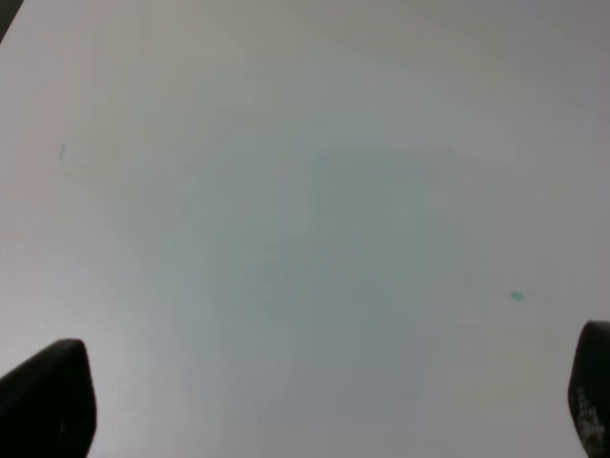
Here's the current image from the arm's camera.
| the spot at pixel column 196, row 135 range from camera | 17 in. |
| sensor-to-spot at pixel column 30, row 144 distance | 17 in. |
| the spot at pixel column 432, row 216 camera depth | 17 in. |
| range to the spot at pixel column 538, row 123 | 19 in. |
| the spot at pixel column 223, row 254 z-depth | 15 in. |
| larger camera distance the spot at pixel column 370, row 281 or the spot at pixel column 507, row 108 | The spot at pixel column 507, row 108. |
